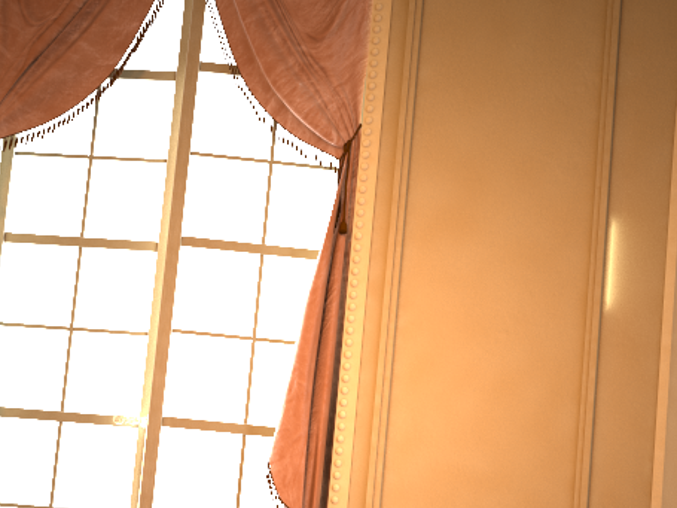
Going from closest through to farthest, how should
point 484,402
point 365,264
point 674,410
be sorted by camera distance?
point 674,410
point 484,402
point 365,264

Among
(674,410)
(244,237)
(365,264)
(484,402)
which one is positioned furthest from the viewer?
(244,237)

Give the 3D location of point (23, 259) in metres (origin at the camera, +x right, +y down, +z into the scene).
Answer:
(-1.12, 0.02, 4.68)

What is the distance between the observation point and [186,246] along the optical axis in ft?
14.8

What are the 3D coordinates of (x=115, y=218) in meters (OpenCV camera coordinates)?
(-0.79, -0.12, 4.69)

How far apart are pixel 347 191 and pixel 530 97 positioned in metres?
0.65

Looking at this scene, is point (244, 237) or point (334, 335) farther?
point (244, 237)

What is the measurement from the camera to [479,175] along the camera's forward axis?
4220 millimetres

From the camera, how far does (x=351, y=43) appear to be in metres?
4.51

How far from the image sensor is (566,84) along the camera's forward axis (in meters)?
4.17

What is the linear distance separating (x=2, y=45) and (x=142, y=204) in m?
0.71

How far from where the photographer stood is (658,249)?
3.88 meters

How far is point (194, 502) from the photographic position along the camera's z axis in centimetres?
433

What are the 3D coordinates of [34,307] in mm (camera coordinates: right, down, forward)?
(-1069, 189, 4637)

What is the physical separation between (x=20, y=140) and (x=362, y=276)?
1412 mm

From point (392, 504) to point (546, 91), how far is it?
1.37m

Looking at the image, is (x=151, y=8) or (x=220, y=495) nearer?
(x=220, y=495)

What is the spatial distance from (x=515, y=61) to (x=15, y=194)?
5.96ft

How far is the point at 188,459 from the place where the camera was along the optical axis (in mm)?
4363

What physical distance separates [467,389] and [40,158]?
1.80 meters

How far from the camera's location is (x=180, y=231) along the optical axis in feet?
14.9

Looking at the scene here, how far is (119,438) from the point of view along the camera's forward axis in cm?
449

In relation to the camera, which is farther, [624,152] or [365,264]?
[365,264]
